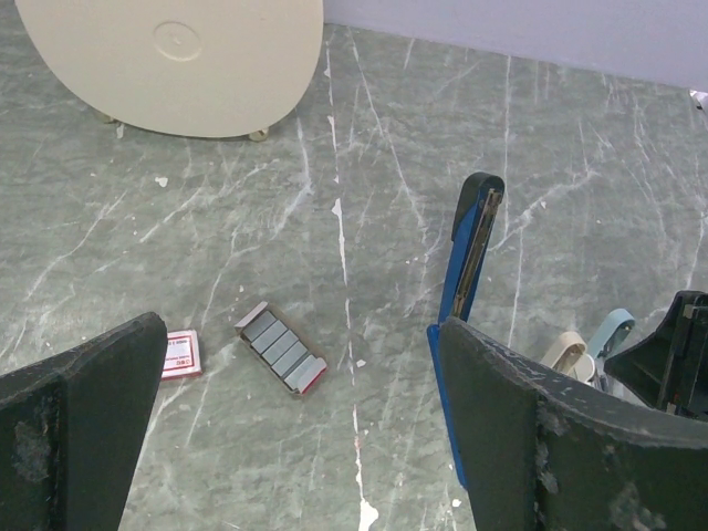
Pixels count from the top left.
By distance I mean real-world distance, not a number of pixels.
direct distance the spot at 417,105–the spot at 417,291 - 25.5 cm
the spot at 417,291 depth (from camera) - 49.1 cm
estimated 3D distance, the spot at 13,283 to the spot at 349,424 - 30.7 cm
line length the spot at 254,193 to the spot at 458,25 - 39.1 cm
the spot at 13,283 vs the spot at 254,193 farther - the spot at 254,193
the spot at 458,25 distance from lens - 65.9 cm
